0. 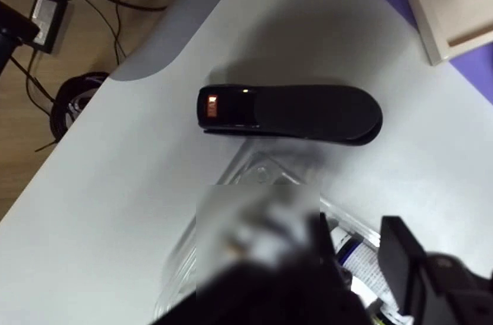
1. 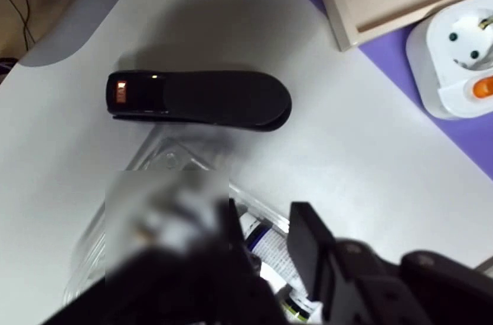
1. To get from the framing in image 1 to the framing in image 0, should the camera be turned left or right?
Left
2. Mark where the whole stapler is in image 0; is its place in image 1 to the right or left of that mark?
Left
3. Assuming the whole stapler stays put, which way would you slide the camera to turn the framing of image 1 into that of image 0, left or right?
Left
